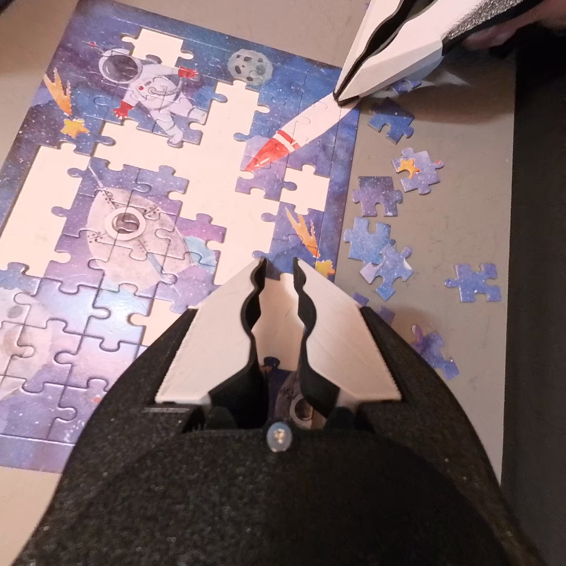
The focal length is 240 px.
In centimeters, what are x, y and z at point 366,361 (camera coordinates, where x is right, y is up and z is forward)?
(2.6, -2.4, 7.3)

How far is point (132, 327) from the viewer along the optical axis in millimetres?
139

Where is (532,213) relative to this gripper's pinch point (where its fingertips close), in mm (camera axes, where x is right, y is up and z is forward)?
(182, 36, 21)

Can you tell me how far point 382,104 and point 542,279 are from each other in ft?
0.561

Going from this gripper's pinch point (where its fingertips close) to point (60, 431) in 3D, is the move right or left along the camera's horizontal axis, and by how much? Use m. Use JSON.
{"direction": "left", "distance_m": 0.118}

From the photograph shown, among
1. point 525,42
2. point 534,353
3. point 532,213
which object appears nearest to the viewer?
point 534,353

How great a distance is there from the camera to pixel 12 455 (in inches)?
4.81

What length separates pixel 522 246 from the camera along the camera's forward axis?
172 millimetres

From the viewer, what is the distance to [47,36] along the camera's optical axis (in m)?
0.163

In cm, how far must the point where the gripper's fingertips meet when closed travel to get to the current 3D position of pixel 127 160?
12.2

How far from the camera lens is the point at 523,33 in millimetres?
203

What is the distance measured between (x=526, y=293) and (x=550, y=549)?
0.144 meters

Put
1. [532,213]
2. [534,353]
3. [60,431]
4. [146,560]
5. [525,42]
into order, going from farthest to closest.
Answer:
[525,42]
[532,213]
[534,353]
[60,431]
[146,560]

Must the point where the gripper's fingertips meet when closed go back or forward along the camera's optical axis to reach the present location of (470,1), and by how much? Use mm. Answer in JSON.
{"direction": "back", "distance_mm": 26}

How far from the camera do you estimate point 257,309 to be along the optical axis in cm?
10.6

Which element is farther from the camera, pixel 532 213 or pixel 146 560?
pixel 532 213

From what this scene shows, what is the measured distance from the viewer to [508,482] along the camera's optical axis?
5.71 inches

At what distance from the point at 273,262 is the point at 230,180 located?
0.065m

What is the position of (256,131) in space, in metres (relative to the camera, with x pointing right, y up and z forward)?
(-0.019, 0.109, 0.170)

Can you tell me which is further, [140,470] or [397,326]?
[397,326]

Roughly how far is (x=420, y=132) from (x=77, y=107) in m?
0.247

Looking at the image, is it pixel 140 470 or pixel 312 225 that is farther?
pixel 312 225

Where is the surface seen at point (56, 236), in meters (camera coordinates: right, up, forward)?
(-0.137, 0.028, 0.143)

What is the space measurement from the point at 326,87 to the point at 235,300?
7.40 inches

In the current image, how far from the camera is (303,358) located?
0.265 feet

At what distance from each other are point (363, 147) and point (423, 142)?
50 millimetres

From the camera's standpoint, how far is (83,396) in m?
0.130
